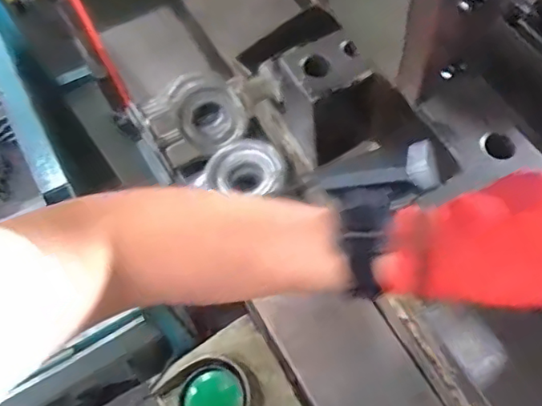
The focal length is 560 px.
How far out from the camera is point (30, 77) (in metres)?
1.246

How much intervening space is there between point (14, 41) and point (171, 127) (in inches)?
25.80

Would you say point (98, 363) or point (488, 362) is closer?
point (488, 362)

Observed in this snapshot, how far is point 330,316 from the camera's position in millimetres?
640

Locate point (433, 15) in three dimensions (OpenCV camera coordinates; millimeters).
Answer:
(80, -92, 265)

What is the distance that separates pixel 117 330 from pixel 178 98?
1.827 ft

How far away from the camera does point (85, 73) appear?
50.96 inches

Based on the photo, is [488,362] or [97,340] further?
[97,340]

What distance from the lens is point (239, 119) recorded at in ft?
2.206

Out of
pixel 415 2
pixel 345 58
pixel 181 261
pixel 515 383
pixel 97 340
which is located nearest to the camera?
pixel 415 2

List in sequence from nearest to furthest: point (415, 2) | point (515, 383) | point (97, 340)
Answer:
point (415, 2), point (515, 383), point (97, 340)

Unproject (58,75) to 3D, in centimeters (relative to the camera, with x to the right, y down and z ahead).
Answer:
(-45.5, -27.7, 126.7)

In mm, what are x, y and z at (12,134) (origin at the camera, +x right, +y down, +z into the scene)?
(-519, -140, 1198)

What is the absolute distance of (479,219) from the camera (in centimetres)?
28.9

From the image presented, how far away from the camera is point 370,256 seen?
0.301 metres

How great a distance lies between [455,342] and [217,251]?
26.4 centimetres

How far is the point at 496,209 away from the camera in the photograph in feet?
0.943

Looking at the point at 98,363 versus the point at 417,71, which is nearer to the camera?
the point at 417,71

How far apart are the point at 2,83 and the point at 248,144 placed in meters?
0.681

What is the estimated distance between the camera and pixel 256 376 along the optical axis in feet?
1.983

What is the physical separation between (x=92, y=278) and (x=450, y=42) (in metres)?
0.227

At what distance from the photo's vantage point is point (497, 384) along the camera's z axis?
457 mm

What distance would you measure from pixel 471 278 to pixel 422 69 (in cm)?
11.4
